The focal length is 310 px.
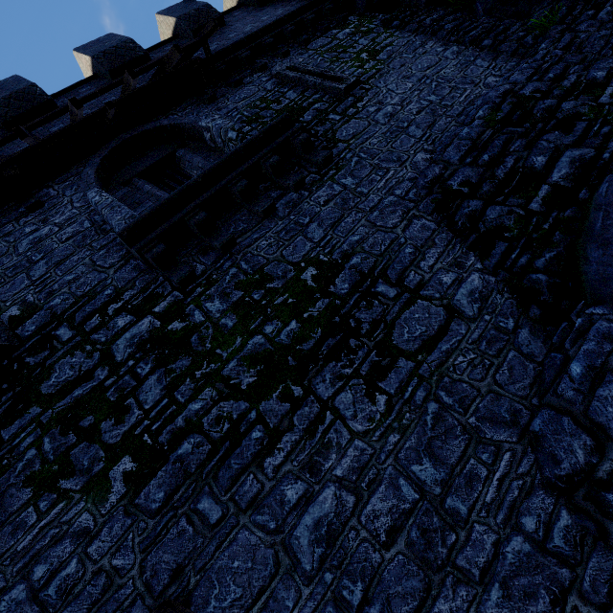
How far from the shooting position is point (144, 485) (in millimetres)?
3492

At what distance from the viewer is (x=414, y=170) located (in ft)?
19.3

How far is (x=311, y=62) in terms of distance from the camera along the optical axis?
889 cm

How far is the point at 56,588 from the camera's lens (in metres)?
3.08

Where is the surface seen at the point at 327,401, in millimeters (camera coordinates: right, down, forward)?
(253, 1171, 3768)

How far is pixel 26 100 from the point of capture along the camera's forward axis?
7.69 meters

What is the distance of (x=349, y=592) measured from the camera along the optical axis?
284 cm

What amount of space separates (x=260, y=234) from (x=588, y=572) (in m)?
5.63

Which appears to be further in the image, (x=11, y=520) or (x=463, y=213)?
(x=463, y=213)

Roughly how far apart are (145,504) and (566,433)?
4.53 m

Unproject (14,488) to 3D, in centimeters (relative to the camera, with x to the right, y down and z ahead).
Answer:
(-345, 214, 362)

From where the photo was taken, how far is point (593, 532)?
9.35 ft

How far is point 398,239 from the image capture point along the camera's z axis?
502 cm

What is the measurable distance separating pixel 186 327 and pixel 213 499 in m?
2.30

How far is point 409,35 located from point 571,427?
11117mm

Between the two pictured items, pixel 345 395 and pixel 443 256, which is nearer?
pixel 345 395

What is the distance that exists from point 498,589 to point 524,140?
631 centimetres

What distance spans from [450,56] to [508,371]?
8.84 m

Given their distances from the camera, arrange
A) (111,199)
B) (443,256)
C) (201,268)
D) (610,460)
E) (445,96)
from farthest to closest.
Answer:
1. (445,96)
2. (111,199)
3. (201,268)
4. (443,256)
5. (610,460)

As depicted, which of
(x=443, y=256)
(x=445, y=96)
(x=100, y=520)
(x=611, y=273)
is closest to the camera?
(x=100, y=520)

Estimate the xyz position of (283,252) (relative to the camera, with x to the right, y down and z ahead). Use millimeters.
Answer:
(-377, -906, 5133)

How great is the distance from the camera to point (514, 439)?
3.35 metres

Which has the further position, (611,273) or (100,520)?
(611,273)
